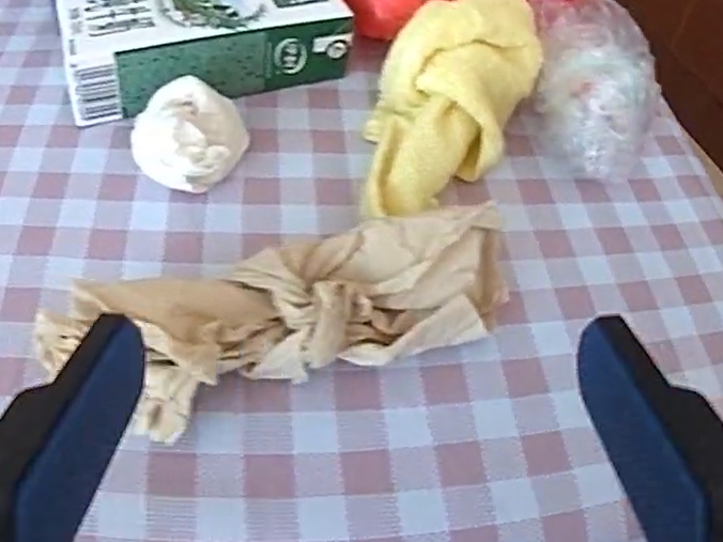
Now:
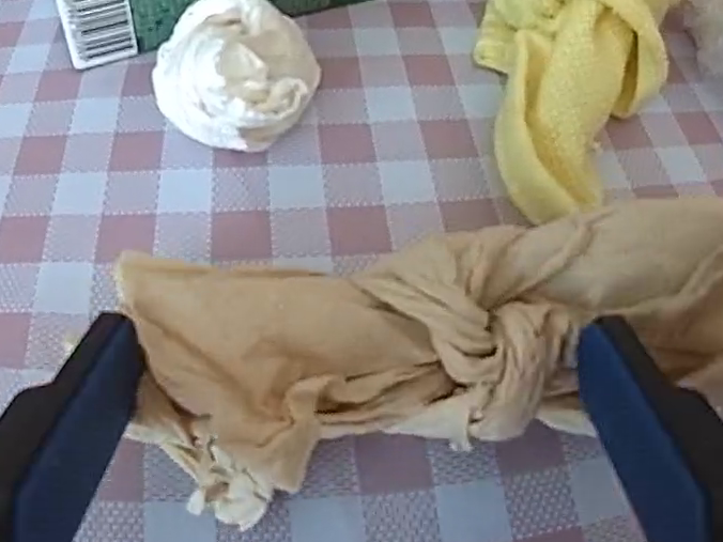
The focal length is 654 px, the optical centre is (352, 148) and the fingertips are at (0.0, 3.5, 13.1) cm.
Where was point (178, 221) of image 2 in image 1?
[142, 236]
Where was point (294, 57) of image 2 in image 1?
[228, 130]
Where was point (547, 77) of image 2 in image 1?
[400, 151]
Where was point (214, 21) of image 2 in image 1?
[174, 103]
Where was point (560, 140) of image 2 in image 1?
[403, 195]
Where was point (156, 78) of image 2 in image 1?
[133, 139]
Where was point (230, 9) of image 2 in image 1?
[186, 94]
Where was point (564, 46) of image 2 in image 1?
[415, 129]
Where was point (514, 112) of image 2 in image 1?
[372, 175]
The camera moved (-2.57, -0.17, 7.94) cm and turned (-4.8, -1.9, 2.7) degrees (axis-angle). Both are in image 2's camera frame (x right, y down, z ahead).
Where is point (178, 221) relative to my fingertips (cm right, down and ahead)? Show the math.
Same point in image 1: (142, 236)
Lens distortion: too large to triangulate
Depth ≈ 15.8 cm
Right of the camera = (x - centre x) · depth / focal length = (178 - 352) · 15.8 / 654 = -4.2 cm
Down from the camera = (y - centre y) · depth / focal length = (221 - 148) · 15.8 / 654 = 1.8 cm
Offset = (right, down, depth) - fingertips = (-4.2, 1.8, 15.8) - (0.0, 3.5, 13.1) = (-4.2, -1.7, 2.7) cm
Between the fingers? no
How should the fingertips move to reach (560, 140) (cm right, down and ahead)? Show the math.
Same point in image 1: (403, 195)
Lens distortion: small
Corrected for the turn = (403, 195) rotated by (4.8, 1.9, -2.7) degrees = (426, 137)
Shift in x = 426 - 560 = -134 px
Pixels from centre = 426 - 352 = 74 px
Depth = (focal length · move right - pixels from centre · move ahead) / shift = (654 · (-2.57) - 74 · 7.94) / (-134) = (-1680.78 - 587.56) / (-134) = -2268.34 / (-134) = 16.9 cm
Right of the camera ≈ 5.6 cm
Down from the camera ≈ -0.2 cm
Offset = (right, down, depth) - fingertips = (5.6, -0.2, 16.9) - (0.0, 3.5, 13.1) = (5.6, -3.7, 3.8) cm
Between the fingers? no
